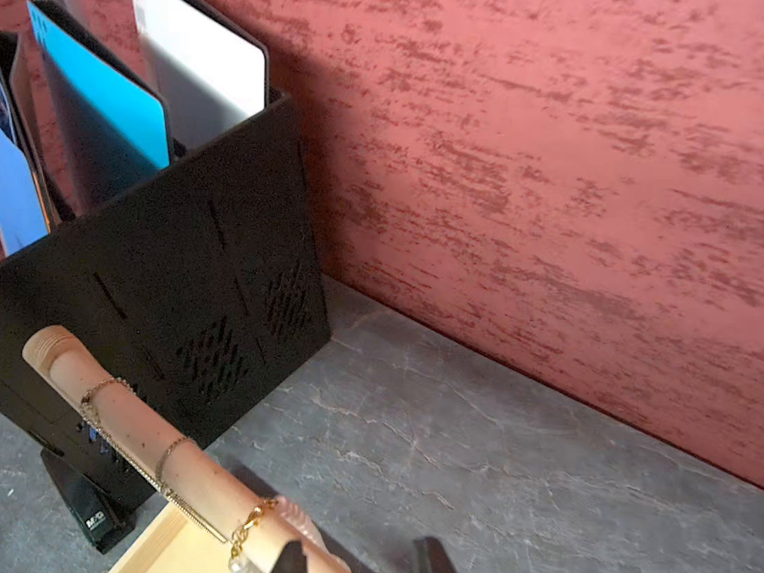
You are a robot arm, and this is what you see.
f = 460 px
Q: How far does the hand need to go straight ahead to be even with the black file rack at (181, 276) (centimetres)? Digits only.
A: 23.8
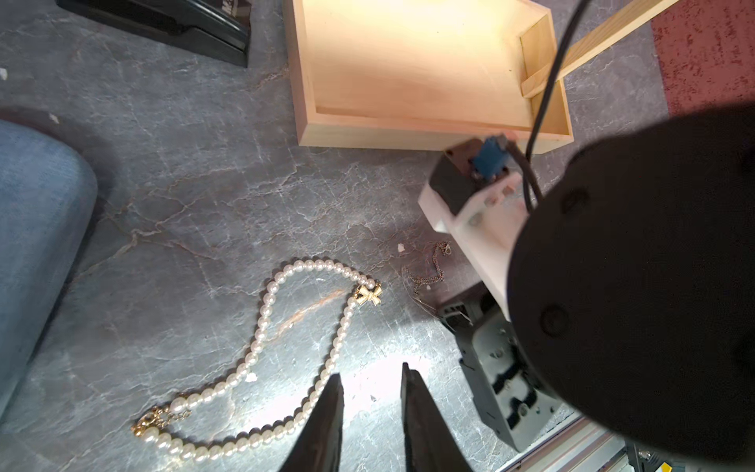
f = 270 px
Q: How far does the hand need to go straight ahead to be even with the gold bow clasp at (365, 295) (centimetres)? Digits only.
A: 10.5
